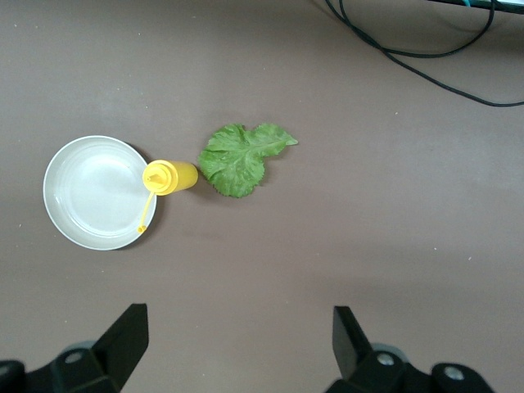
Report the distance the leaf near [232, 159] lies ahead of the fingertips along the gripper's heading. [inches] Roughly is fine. Looks like 15 inches.
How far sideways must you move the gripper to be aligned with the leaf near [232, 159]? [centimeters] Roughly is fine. About 4 centimeters to the left, I think.
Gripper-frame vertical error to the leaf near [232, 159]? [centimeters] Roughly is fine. Move 8 centimeters up.
